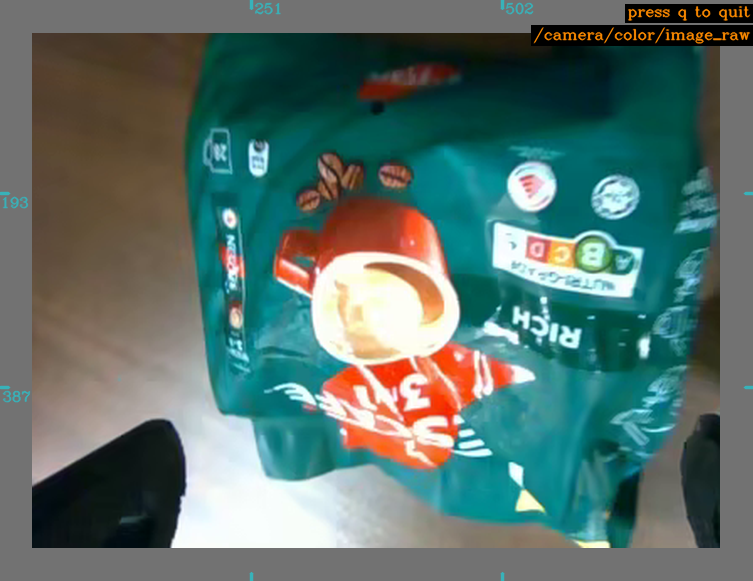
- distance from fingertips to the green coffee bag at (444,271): 9.3 centimeters.
